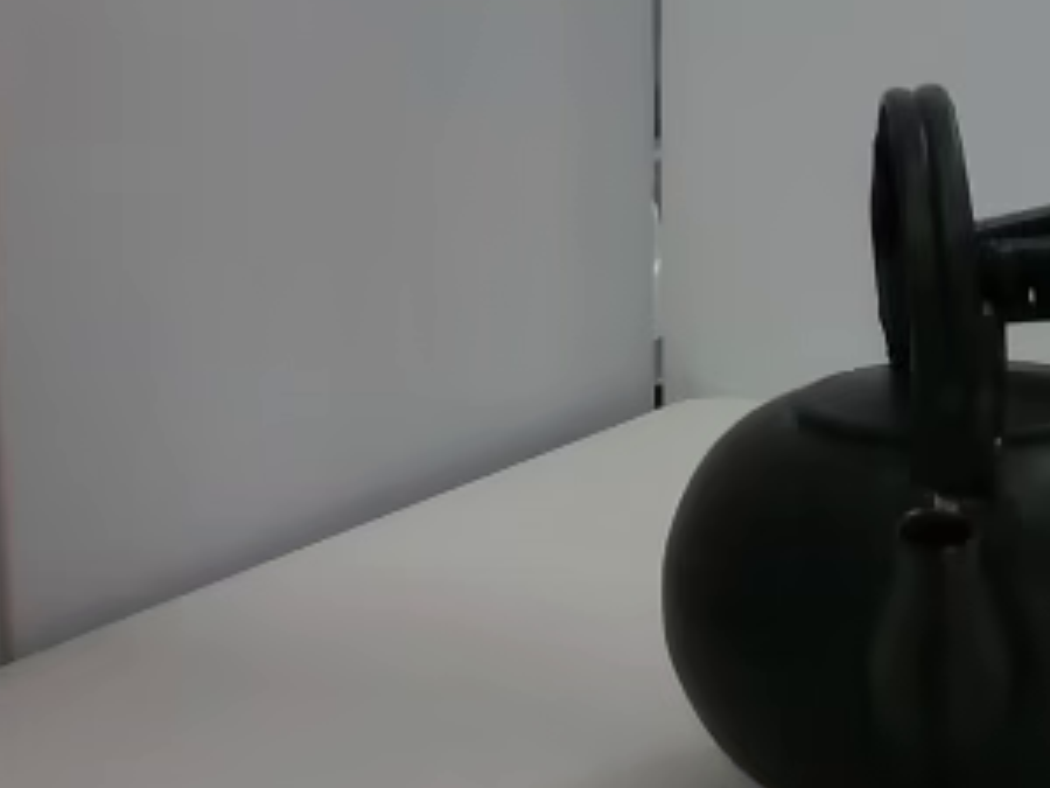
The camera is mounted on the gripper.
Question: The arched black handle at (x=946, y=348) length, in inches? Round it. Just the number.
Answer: 3

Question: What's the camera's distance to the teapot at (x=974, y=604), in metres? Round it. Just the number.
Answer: 0.42

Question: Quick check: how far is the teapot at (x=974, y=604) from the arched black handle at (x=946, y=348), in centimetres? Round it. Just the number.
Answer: 5

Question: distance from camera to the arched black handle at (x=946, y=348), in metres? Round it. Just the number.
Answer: 0.42

